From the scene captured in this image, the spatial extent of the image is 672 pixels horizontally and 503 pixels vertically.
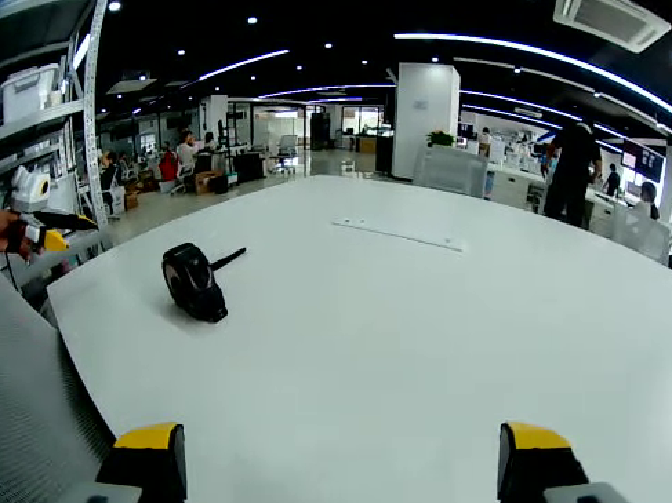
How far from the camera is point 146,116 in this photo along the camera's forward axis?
17.017 ft

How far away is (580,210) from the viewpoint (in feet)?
6.77

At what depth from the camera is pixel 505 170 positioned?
2781mm

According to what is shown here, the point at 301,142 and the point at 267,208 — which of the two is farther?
the point at 301,142

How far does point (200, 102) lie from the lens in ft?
18.32

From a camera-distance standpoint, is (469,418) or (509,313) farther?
(509,313)

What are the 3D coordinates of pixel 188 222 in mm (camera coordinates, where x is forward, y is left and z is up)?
(719, 398, 89)

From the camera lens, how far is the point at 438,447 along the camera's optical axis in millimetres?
181

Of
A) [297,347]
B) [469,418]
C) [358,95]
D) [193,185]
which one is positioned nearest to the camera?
[469,418]

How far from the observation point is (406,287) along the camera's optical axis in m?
0.41

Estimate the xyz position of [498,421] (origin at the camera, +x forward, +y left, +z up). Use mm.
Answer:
(195, -145, -145)

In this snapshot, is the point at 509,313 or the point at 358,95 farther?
the point at 358,95

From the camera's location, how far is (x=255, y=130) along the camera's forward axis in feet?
18.94

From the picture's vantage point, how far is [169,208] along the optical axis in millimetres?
3738

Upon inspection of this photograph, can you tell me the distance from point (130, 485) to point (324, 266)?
0.42m

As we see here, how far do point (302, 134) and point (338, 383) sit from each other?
20.545 feet

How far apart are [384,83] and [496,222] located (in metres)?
6.03

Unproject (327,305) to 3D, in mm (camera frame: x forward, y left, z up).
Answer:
(366, 11, -68)

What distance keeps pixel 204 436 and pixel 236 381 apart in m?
0.07

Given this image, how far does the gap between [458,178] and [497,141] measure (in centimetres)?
431.3

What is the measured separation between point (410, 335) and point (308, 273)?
19.4cm

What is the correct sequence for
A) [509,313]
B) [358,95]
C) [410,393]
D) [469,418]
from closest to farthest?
[469,418] < [410,393] < [509,313] < [358,95]

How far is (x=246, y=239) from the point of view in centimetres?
58.4
